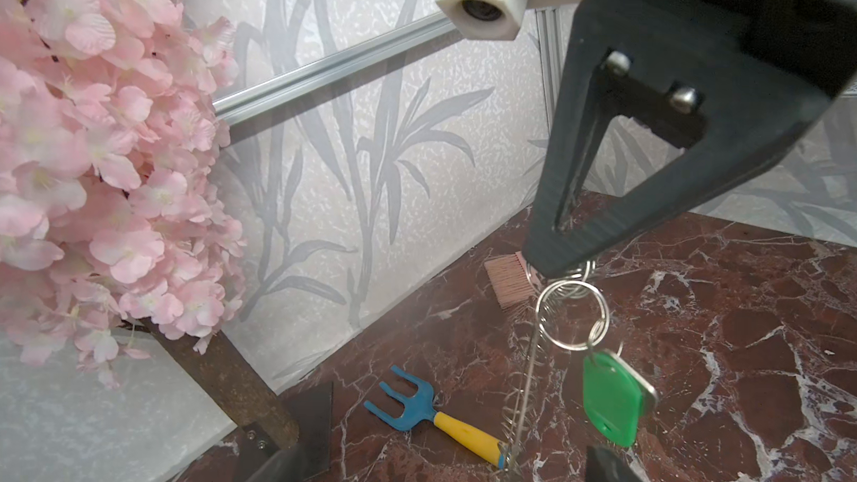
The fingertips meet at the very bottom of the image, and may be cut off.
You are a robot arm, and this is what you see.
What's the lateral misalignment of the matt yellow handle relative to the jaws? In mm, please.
right 46
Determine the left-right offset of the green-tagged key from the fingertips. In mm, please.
right 67
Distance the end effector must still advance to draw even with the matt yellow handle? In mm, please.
220
